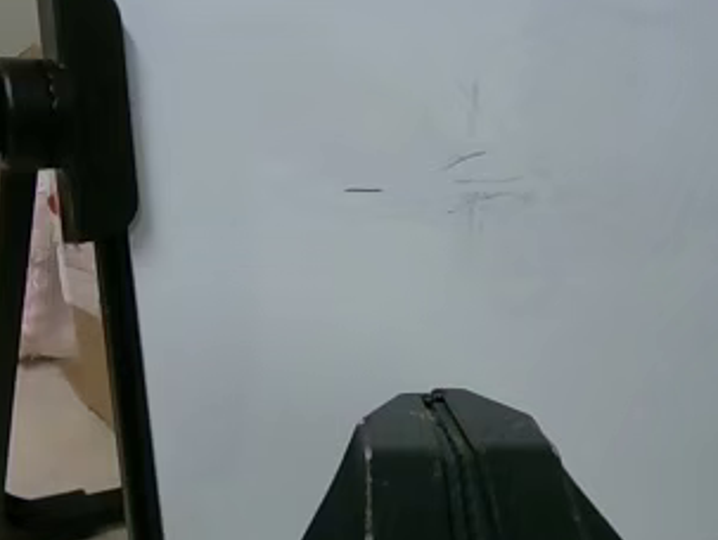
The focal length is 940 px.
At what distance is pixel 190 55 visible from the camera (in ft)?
0.445

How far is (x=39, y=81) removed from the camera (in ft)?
0.405

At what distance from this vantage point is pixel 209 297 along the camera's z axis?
0.139 metres

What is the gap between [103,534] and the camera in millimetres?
214

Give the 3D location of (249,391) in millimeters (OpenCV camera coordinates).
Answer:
(-17, 19, 143)

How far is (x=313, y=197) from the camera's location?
146 mm

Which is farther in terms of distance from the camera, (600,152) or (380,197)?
(600,152)

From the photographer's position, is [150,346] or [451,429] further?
[150,346]

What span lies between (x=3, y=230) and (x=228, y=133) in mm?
36

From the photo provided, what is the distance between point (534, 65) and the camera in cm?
16.3

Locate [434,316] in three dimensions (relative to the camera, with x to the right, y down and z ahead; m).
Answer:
(0.013, 0.008, 0.157)

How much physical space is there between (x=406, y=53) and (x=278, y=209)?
3.3 centimetres

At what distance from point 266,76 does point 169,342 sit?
42mm

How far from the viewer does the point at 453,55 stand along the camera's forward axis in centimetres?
15.6

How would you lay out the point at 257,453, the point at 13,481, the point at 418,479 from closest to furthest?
the point at 418,479
the point at 257,453
the point at 13,481

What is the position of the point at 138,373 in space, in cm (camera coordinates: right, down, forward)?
(-3.2, 1.5, 13.5)

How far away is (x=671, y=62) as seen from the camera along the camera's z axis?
7.00 inches

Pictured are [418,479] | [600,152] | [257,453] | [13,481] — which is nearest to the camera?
[418,479]

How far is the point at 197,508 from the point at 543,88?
91 mm

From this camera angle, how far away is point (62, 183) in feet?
0.422

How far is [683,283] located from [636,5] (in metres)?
0.053

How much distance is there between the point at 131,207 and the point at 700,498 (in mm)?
131
